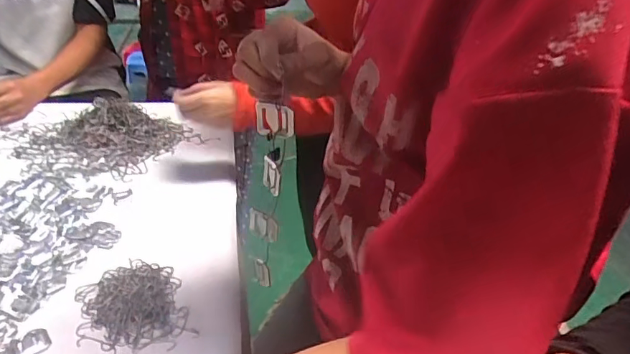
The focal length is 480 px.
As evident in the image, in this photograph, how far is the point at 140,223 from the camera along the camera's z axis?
2.150 feet

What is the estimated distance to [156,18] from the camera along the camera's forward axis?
41.23 inches

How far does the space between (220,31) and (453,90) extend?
86.3 centimetres

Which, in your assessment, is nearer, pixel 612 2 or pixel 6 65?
pixel 612 2

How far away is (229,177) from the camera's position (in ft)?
2.630

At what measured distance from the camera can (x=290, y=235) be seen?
1.739m

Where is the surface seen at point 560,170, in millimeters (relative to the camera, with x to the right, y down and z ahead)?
(116, -3, 237)

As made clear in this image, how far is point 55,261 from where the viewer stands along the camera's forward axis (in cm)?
57.3

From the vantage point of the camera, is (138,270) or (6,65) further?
(6,65)

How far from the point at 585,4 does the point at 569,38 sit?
0.015 metres

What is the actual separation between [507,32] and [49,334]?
0.511 metres

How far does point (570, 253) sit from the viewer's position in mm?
243

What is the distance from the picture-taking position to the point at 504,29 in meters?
0.235

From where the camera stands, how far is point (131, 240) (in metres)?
0.616

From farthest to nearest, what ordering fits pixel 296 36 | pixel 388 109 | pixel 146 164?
pixel 146 164 → pixel 296 36 → pixel 388 109

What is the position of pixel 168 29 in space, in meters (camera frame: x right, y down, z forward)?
(-0.323, -0.325, 1.056)

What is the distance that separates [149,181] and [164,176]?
0.091 ft

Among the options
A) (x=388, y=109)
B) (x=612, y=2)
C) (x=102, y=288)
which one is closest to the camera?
(x=612, y=2)

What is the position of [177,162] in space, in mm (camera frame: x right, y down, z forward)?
(-231, -24, 803)

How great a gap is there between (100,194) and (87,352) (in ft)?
0.909

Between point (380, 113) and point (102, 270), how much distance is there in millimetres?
411

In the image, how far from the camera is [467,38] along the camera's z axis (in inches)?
10.26

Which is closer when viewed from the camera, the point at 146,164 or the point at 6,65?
the point at 146,164
